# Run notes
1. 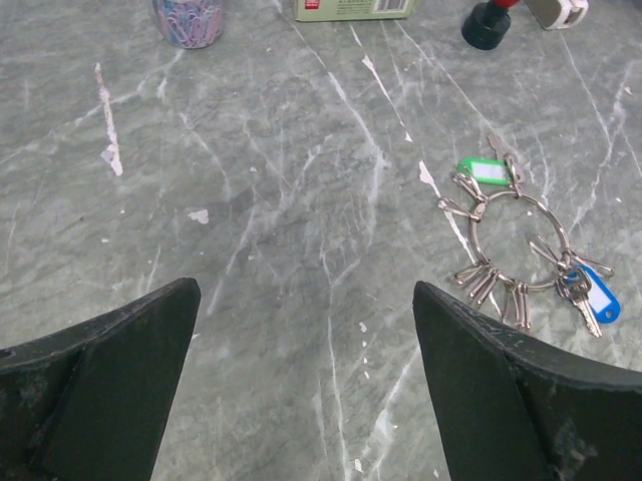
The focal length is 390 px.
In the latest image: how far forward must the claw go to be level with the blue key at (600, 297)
79 mm
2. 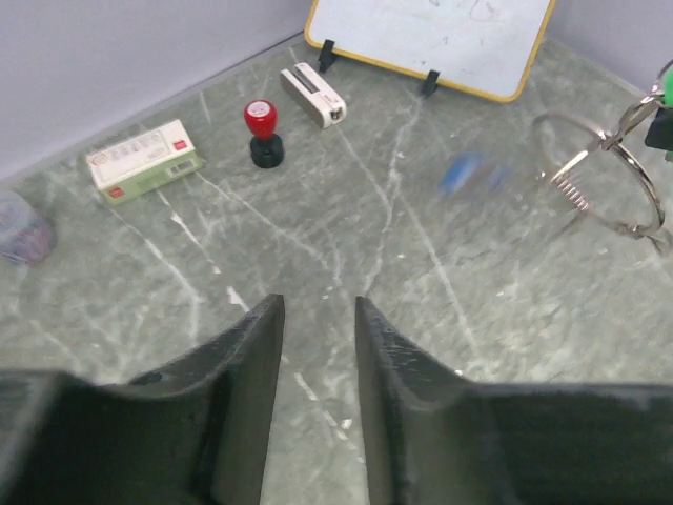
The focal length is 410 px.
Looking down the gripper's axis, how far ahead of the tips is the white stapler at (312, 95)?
405 mm
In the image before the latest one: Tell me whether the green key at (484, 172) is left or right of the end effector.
right
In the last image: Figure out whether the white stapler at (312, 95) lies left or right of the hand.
left
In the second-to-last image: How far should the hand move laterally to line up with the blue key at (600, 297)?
right 210 mm
